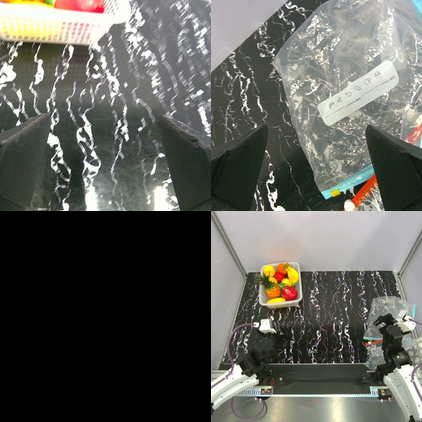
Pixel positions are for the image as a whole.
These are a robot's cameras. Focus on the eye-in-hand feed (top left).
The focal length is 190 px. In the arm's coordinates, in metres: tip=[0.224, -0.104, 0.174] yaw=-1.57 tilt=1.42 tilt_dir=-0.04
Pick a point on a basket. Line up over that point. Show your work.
Basket: pixel (48, 25)
Where the gripper would land: (74, 164)
Error right in the image: about -0.073 m
Error up in the image: about 0.201 m
Image right, in the arm's axes = (cos(yaw), sin(yaw)) = (cos(-1.57), sin(-1.57)) = (0.001, -1.000)
Image up, in the arm's axes = (-sin(yaw), cos(yaw)) = (1.000, 0.001)
Move = error right * image right + error up * image up = -0.073 * (0.001, -1.000) + 0.201 * (1.000, 0.001) = (0.201, 0.073) m
New position = tip + move = (0.224, -0.104) + (0.201, 0.073) = (0.425, -0.031) m
Length of the move = sqrt(0.201^2 + 0.073^2) = 0.214 m
Already lined up (within 0.02 m)? 0.214 >= 0.02, so no
